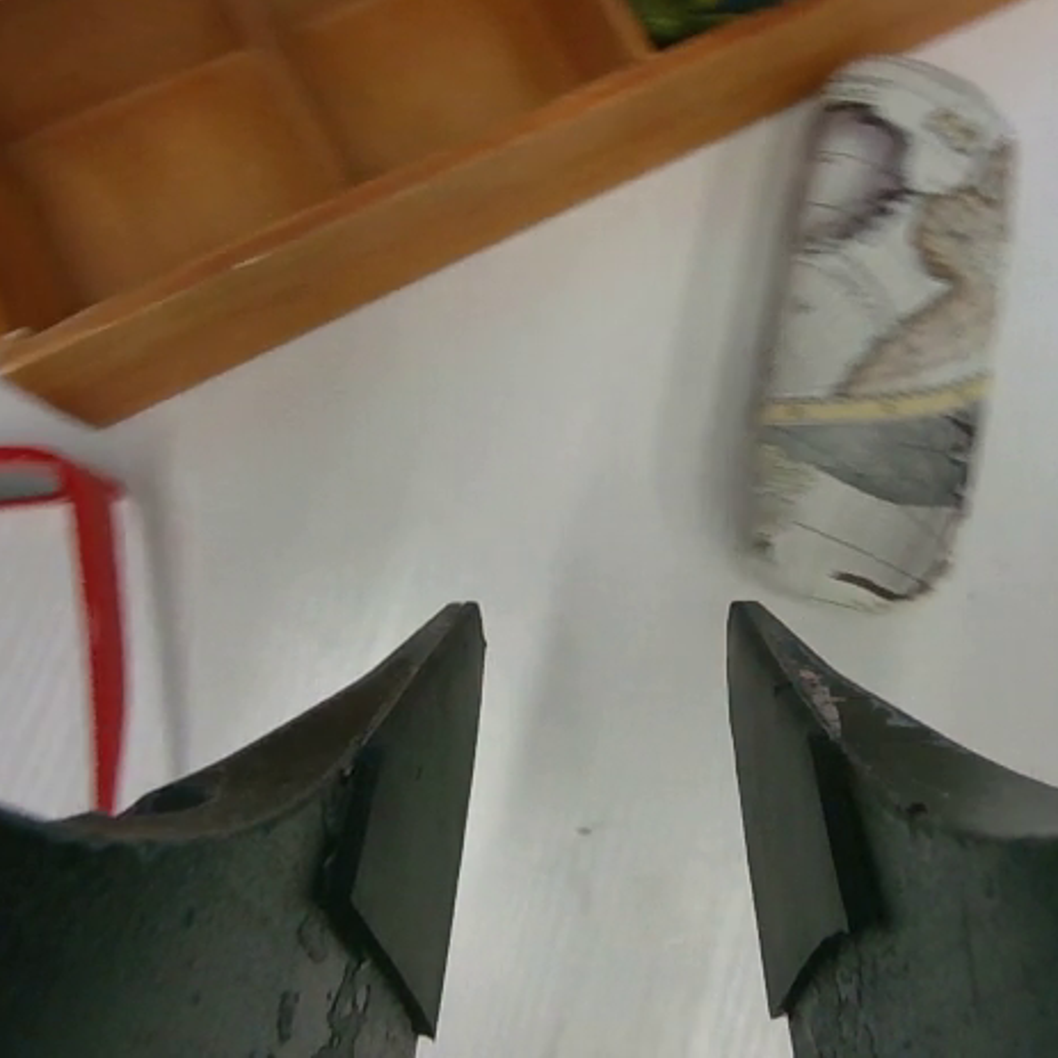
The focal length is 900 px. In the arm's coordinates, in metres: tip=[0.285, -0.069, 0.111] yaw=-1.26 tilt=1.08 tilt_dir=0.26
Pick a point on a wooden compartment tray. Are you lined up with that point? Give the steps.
Wooden compartment tray: at (172, 161)
Going straight down, the gripper lands at: (568, 648)
Gap right in the picture ≈ -0.114 m
Gap up in the picture ≈ 0.136 m
Picture right, in the arm's axes = (cos(yaw), sin(yaw)) = (cos(-1.26), sin(-1.26)) = (0.306, -0.952)
Picture up, in the arm's axes = (-sin(yaw), cos(yaw)) = (0.952, 0.306)
Move = gap right × picture right + gap up × picture up = -0.114 × (0.306, -0.952) + 0.136 × (0.952, 0.306) = (0.095, 0.150) m
New position = tip + move = (0.285, -0.069) + (0.095, 0.150) = (0.380, 0.081) m
Length of the move = √(0.095² + 0.150²) = 0.178 m
Lined up (within 0.02 m)? 0.178 ≥ 0.02, so no
